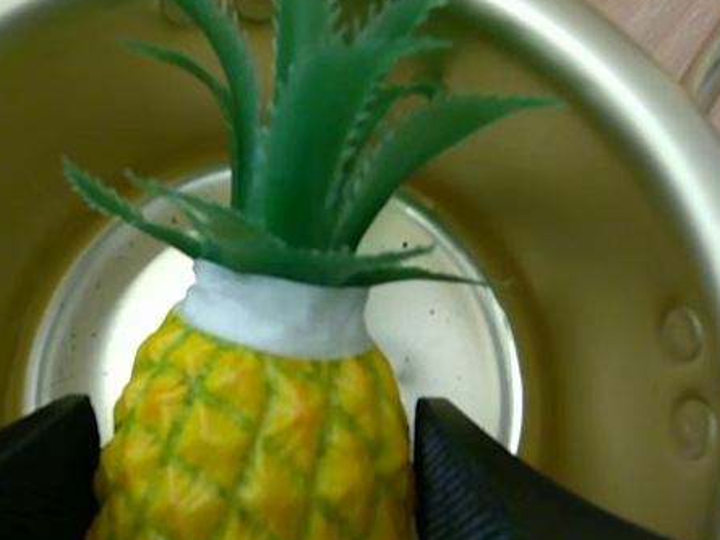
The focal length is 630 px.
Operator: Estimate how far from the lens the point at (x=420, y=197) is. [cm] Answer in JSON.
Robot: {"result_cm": 16.6}
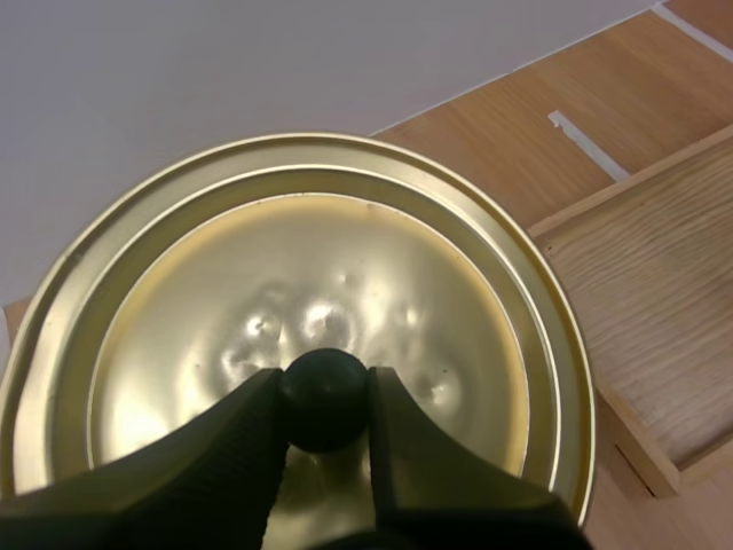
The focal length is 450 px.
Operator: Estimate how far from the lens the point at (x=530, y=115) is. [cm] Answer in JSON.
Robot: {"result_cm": 36.5}
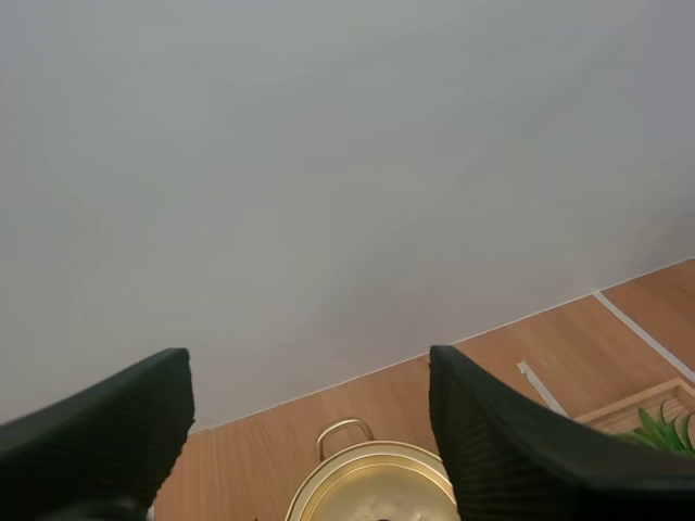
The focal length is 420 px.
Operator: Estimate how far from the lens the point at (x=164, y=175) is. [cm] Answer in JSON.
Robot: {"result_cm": 28.4}
